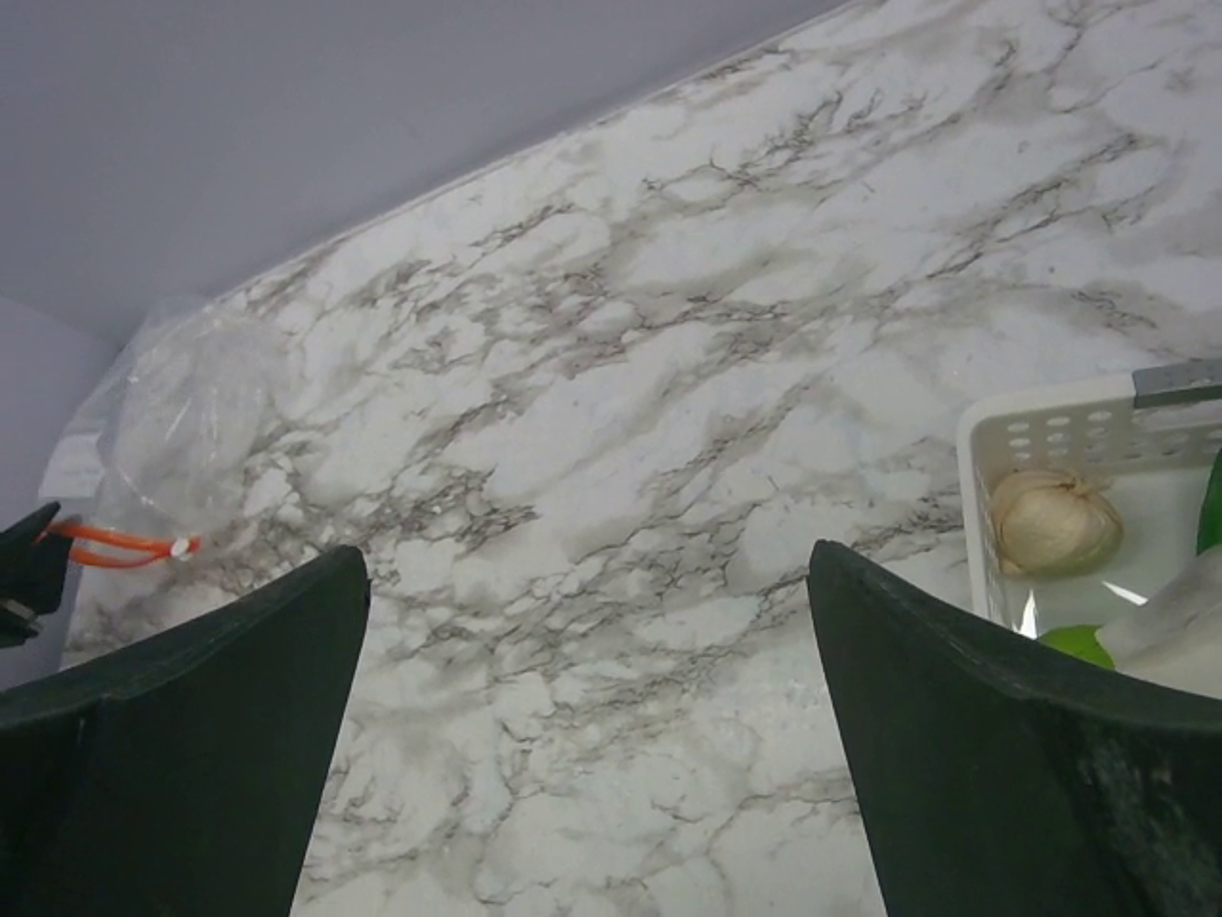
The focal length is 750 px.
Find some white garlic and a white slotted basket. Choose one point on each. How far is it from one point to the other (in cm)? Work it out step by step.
White garlic: pixel (1054, 526), depth ≈ 31.8 cm
White slotted basket: pixel (1142, 430), depth ≈ 30.6 cm
Difference across the image ≈ 5.0 cm
Depth difference = 31.8 − 30.6 = 1.2 cm
Distance = √(difference across the image² + depth difference²) = √(5.0² + 1.2²) = 5.1 cm
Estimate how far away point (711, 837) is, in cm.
38.3
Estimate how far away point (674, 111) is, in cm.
57.2
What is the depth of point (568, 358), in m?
0.538
